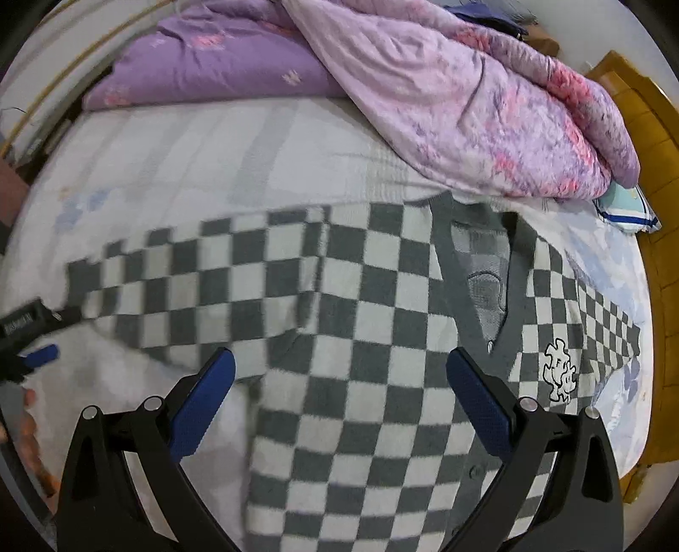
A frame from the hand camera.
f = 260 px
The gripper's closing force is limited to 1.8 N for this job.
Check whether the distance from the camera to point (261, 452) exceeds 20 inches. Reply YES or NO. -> NO
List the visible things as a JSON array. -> ["checkered cardigan", "floral pink-lilac quilt", "purple pillow", "bed sheet", "bed", "black gripper with blue pads"]
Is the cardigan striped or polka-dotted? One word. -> Checkered
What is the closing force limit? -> The closing force limit is 1.8 N.
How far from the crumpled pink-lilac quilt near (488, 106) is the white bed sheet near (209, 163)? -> 20.7 inches
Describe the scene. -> A grey-and-white checkered cardigan is spread out on a bed with a pale sheet. A purple pillow and a floral pink-lilac quilt lie beyond it. Black gripper fingers with blue pads reach in from the bottom, and part of another device shows at the left edge.
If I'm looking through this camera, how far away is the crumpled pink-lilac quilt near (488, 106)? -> 14.4 inches
